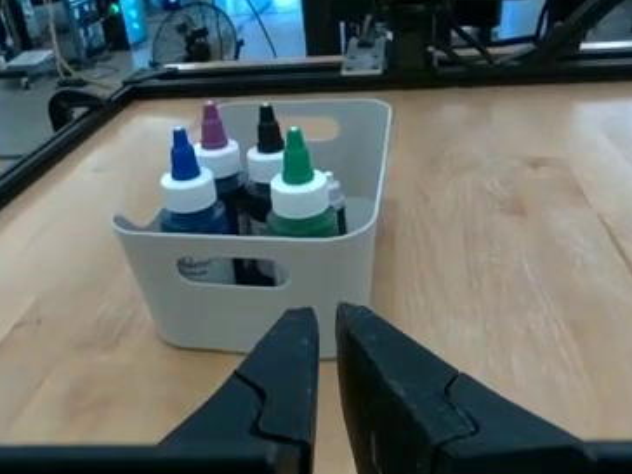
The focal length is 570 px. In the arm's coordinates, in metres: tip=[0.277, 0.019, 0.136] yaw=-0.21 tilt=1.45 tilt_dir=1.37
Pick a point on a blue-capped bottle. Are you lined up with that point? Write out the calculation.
Blue-capped bottle: at (181, 190)
Going straight down, the gripper lands: below the picture
Offset right in the picture ≈ -0.057 m
Offset up in the picture ≈ 0.165 m
Picture right, in the arm's axes = (cos(yaw), sin(yaw)) = (cos(-0.21), sin(-0.21)) = (0.978, -0.208)
Picture up, in the arm's axes = (-sin(yaw), cos(yaw)) = (0.208, 0.978)
Move = offset right × picture right + offset up × picture up = -0.057 × (0.978, -0.208) + 0.165 × (0.208, 0.978) = (-0.021, 0.173) m
Goal = tip + move = (0.277, 0.019) + (-0.021, 0.173) = (0.256, 0.192) m
Length of the move = √((-0.021)² + 0.173²) = 0.174 m
Lined up (within 0.02 m)? 0.174 ≥ 0.02, so no
